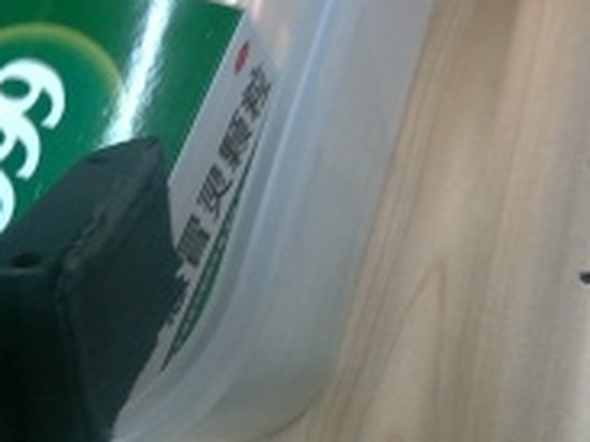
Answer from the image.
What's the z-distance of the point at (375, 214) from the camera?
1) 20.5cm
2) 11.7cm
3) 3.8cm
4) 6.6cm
1) 20.5cm
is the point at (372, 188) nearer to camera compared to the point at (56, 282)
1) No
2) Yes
1) No
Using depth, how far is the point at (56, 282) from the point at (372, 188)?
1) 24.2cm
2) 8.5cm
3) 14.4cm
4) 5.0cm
3) 14.4cm
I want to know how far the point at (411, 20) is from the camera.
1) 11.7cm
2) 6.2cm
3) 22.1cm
3) 22.1cm
